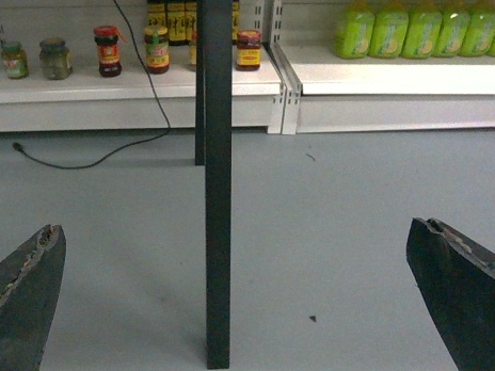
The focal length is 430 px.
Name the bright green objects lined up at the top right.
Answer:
Green plastic bottles
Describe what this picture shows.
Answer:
A gripper's view of a grey surface with a dark vertical post in front of white shelves holding jars and green bottles.
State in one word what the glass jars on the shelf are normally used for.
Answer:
Storage
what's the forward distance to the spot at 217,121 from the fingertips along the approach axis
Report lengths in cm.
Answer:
40.6cm
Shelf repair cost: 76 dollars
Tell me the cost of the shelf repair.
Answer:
76 dollars
